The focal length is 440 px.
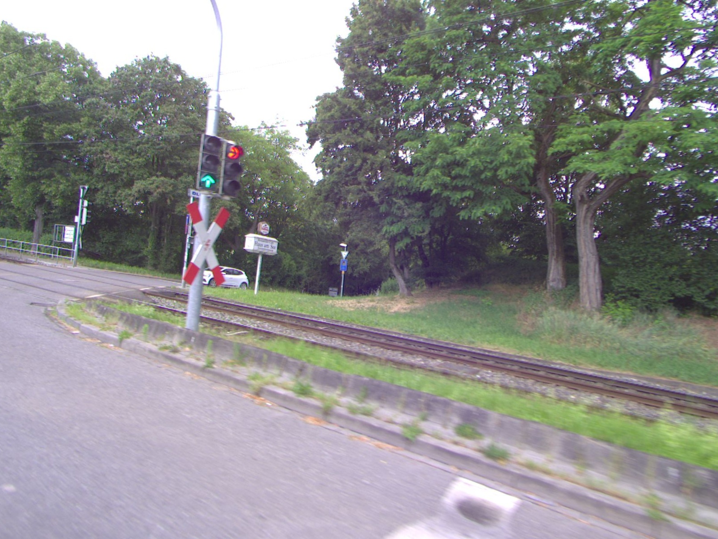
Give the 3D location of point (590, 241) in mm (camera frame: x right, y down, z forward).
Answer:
(8679, -1003, 16230)

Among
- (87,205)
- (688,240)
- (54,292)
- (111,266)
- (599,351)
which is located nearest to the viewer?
(599,351)

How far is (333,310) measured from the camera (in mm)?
17554

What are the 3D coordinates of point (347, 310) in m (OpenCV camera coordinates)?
(-0.46, 1.58, 17.78)

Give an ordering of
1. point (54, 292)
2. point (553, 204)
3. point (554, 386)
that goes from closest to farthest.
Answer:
1. point (554, 386)
2. point (54, 292)
3. point (553, 204)

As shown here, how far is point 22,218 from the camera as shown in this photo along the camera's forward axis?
3351cm

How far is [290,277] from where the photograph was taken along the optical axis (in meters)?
43.7

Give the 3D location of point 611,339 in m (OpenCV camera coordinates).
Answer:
(7.40, 1.98, 12.56)

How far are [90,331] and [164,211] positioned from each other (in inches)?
1015

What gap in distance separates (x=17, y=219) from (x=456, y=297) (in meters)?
33.2

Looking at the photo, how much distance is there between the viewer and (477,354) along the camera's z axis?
1184 cm

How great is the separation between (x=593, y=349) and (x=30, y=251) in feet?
116

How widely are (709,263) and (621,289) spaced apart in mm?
2758

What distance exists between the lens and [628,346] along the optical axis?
12.1 meters

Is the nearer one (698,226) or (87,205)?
(698,226)

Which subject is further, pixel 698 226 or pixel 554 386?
pixel 698 226

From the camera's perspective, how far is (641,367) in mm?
10986

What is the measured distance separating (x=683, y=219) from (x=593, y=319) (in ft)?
14.0

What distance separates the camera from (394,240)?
2136 cm

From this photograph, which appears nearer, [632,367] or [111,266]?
[632,367]

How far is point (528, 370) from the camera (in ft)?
36.4

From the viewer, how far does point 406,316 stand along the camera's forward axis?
54.8ft

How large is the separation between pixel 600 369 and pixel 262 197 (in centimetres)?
4134
